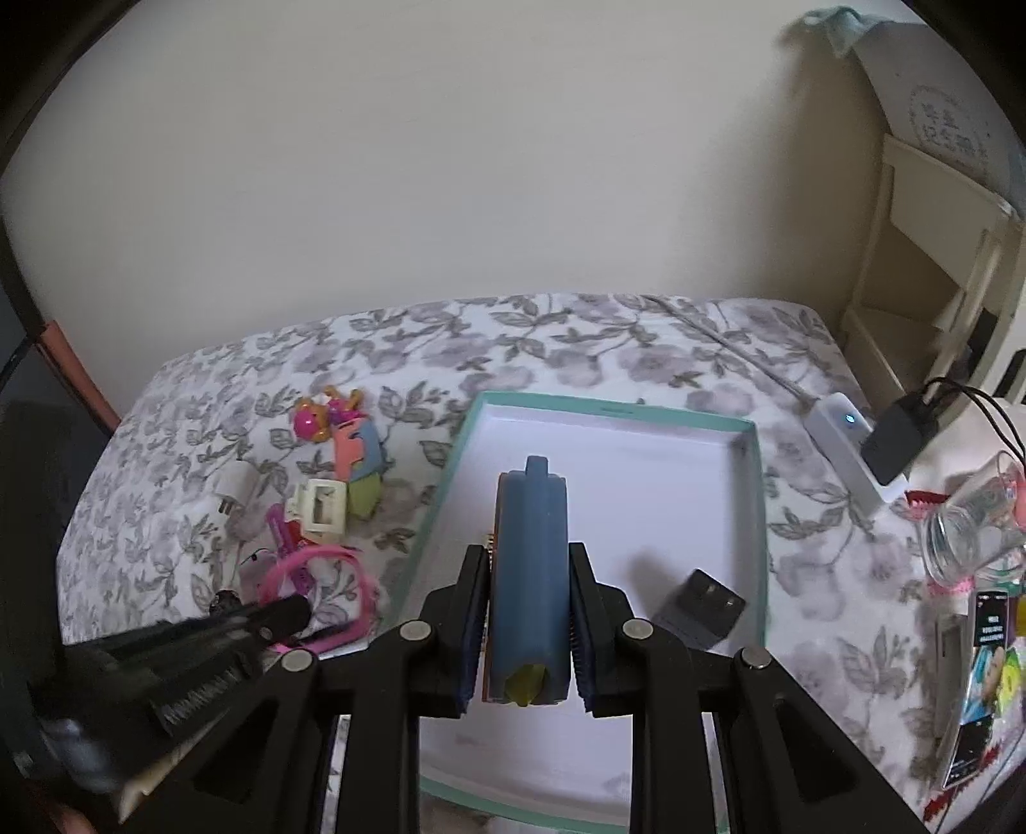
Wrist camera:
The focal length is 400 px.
Query: Pick the farther one: the blue block or the black charger.
Result: The black charger.
Query: Can the hand, opened 4 centimetres, get around the blue block?
Result: Yes.
